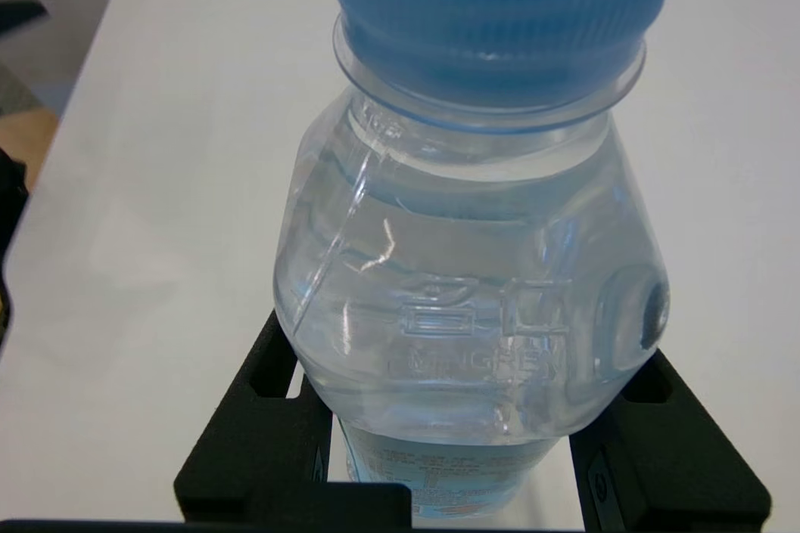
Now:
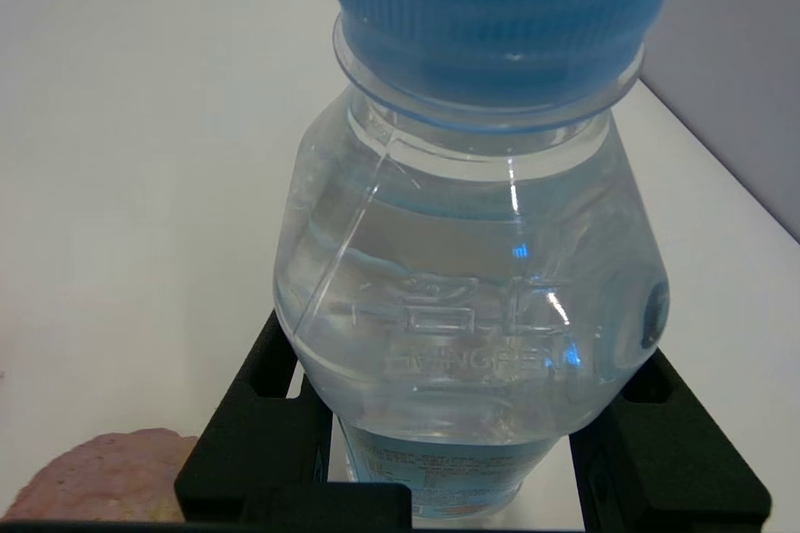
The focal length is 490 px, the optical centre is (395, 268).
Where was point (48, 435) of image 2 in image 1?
out of view
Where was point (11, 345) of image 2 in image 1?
out of view
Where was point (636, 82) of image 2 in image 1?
out of view
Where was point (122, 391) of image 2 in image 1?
out of view
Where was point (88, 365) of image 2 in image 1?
out of view
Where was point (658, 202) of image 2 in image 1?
out of view
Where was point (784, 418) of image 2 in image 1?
out of view
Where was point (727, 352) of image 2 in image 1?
out of view
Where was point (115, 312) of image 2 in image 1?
out of view
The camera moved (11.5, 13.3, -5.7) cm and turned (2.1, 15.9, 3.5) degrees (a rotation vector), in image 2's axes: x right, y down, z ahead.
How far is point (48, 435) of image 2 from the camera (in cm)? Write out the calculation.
Match in image 1: out of view, so can't triangulate
Depth: about 20.3 cm
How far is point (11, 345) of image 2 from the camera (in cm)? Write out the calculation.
Match in image 1: out of view, so can't triangulate
Depth: about 22.8 cm
